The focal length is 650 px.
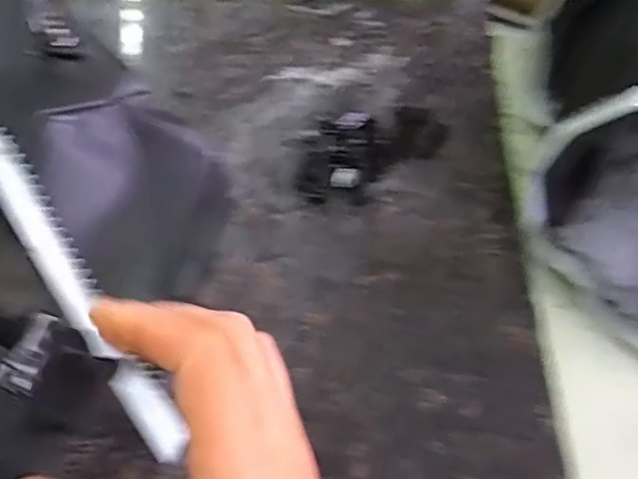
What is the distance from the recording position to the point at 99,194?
37.4 centimetres

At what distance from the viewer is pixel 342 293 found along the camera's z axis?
0.39 metres

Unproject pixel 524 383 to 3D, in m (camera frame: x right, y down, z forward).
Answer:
(0.114, 0.081, 0.377)

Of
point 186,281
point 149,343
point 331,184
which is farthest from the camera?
point 331,184

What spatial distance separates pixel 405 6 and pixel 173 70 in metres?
0.18

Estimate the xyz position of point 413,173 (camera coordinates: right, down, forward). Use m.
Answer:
(0.061, -0.043, 0.431)

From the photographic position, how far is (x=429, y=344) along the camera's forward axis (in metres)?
0.38

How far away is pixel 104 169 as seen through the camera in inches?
15.02

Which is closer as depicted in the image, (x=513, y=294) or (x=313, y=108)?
(x=513, y=294)

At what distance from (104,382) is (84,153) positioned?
156mm

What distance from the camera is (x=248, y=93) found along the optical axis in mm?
442

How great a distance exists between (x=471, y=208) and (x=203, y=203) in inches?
6.69

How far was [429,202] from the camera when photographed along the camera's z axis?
0.42 metres

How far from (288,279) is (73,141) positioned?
0.499 ft

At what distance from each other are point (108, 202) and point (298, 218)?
4.57 inches

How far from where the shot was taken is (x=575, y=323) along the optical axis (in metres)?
0.41

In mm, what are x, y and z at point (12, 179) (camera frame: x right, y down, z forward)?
(-169, -33, 345)

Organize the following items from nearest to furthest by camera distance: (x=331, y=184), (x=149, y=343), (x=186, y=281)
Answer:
(x=149, y=343), (x=186, y=281), (x=331, y=184)

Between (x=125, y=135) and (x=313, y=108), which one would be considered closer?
(x=125, y=135)

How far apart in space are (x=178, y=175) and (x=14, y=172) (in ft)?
0.32

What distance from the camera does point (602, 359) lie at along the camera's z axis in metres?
0.41

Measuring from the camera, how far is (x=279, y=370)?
0.789ft

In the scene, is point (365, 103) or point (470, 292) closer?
point (470, 292)
